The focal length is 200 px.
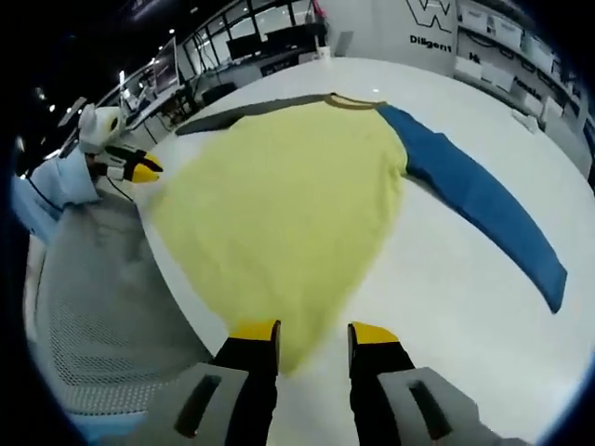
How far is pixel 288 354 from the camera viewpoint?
12.8cm

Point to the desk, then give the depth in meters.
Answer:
[446, 308], 0.125 meters

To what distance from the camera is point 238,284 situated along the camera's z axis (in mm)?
167

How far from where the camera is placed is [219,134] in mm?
354

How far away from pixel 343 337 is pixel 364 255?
0.070m

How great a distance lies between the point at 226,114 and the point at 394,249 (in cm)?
50.6

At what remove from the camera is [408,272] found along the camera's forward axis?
0.148 meters

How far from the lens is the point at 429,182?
7.55 inches

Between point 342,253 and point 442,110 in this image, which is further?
point 442,110

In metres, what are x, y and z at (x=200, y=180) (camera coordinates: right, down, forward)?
(-0.172, -0.083, 0.266)

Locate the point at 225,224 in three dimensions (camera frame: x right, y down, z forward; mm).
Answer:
(-95, -10, 207)

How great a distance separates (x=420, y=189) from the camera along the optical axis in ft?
0.632

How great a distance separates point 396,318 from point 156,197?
404 mm

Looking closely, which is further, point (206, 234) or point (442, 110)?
point (442, 110)

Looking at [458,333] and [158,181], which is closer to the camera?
[458,333]

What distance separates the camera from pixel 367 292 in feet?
0.481

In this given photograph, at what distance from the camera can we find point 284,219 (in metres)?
0.196

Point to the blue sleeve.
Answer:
(483,204)

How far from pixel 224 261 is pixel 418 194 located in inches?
8.54
